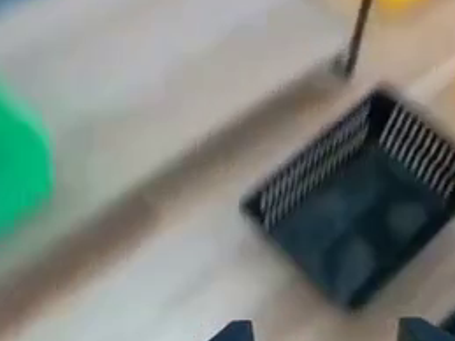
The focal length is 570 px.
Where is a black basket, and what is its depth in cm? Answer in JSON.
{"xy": [375, 187], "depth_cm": 46.6}
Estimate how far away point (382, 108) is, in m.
0.453
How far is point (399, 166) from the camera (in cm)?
47.4
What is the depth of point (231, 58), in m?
0.463
